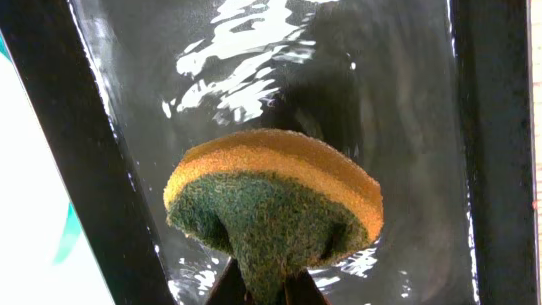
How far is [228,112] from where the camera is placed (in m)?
0.163

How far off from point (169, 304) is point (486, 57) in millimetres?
207

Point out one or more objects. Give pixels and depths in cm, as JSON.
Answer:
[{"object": "sponge", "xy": [273, 202], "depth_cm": 7.2}]

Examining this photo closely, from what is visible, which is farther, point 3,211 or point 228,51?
point 3,211

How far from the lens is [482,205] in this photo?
0.523ft

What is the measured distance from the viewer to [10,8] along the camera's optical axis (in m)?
0.127

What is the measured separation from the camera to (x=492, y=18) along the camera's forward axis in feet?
0.396

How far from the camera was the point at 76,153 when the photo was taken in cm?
14.8

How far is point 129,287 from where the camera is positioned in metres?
0.169

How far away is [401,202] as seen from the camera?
17.0 cm

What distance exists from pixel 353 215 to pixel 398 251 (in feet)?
0.385

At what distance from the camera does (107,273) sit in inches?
6.18

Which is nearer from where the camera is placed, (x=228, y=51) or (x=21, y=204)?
(x=228, y=51)

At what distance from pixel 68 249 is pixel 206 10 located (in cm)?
16.4

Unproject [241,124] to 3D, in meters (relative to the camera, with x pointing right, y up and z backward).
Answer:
(-0.015, 0.014, -0.164)

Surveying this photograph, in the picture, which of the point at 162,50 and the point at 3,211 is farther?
the point at 3,211

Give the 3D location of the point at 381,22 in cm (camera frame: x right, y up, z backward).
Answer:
(5.0, 5.9, -14.5)

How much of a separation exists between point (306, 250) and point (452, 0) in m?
0.129
